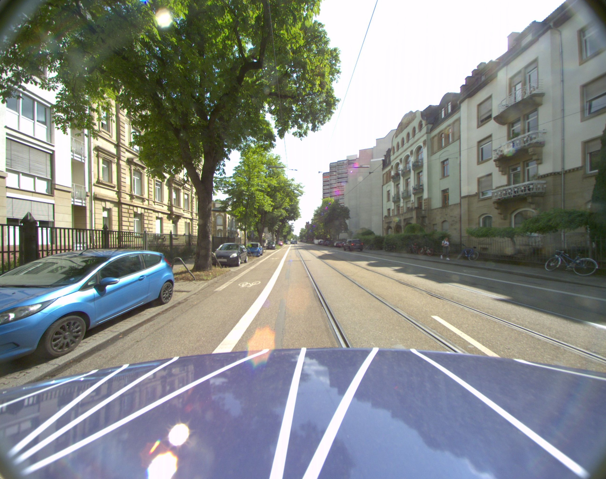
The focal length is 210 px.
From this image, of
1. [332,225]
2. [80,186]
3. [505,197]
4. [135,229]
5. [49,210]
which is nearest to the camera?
[49,210]

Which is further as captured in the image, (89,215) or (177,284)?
(89,215)

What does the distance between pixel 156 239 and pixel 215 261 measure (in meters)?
5.09

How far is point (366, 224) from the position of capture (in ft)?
185

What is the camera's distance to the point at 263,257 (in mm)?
22613

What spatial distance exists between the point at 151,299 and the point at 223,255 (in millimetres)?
7998

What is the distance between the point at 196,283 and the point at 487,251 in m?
24.5

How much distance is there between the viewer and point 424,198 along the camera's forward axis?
28.2 meters

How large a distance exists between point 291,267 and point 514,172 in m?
20.0

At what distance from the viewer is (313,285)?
7805mm

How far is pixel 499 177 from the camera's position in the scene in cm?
1798

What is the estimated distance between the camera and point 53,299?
321 centimetres

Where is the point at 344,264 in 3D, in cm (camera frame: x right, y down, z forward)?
(260, 150, 1393)

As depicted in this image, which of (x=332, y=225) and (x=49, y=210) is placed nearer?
(x=49, y=210)

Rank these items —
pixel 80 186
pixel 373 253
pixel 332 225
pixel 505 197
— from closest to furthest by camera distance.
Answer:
1. pixel 80 186
2. pixel 505 197
3. pixel 373 253
4. pixel 332 225

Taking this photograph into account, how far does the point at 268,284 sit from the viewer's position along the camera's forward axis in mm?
8126

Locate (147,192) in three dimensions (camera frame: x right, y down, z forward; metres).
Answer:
(-15.15, -4.74, 20.58)

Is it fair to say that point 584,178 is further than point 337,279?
Yes

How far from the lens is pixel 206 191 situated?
30.9 feet

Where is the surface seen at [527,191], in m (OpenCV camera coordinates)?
(15.76, -3.57, 15.04)

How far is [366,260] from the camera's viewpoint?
1688 centimetres

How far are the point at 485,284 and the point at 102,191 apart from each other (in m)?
23.8

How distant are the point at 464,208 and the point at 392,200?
668 inches
